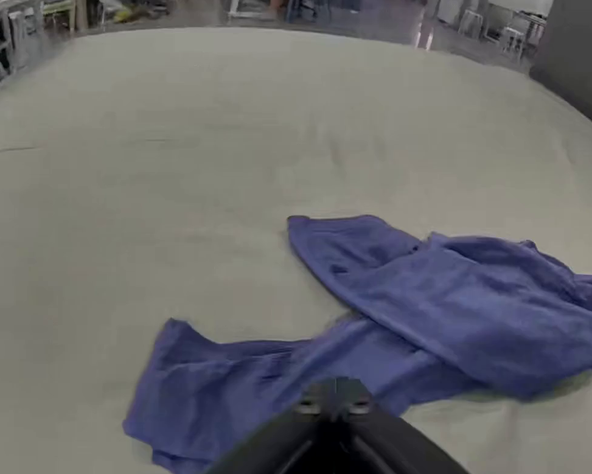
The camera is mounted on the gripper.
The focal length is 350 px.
Q: From where this photo was taken, how far away is pixel <173, 216>? A rough figure will do.
A: Roughly 38 cm.
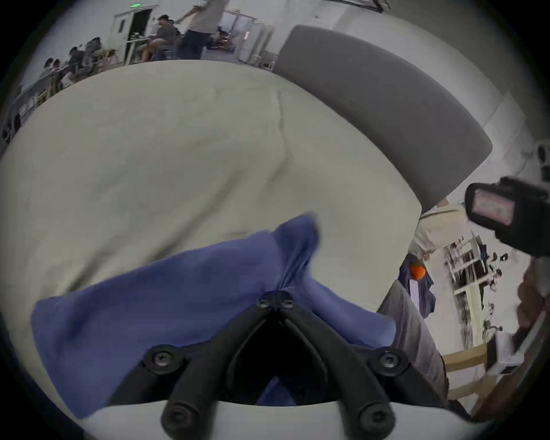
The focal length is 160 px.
Q: From where this photo was taken, how far away is pixel <203, 108>? A rough figure will do.
A: Roughly 28 cm.
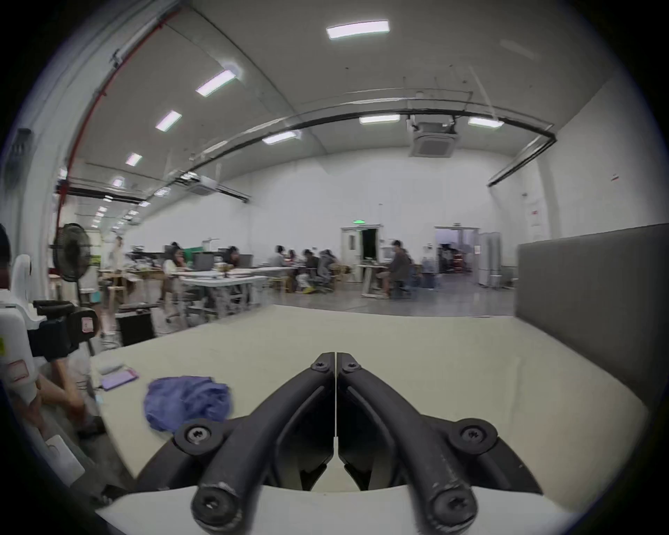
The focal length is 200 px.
Q: From where this photo was taken, how far away is pixel <458, 219>? A rough figure will do.
A: Roughly 613 cm.
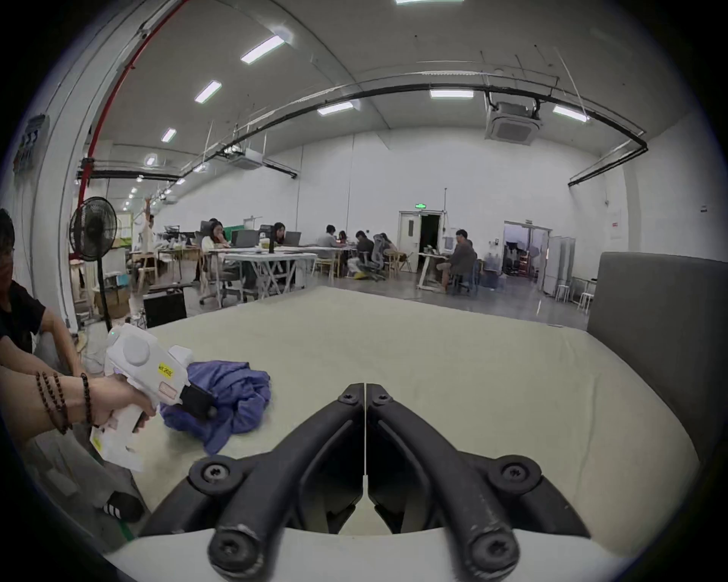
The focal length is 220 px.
Q: From where this photo was taken, how far away is pixel <313, 386>? A rough figure will do.
A: Roughly 48 cm.
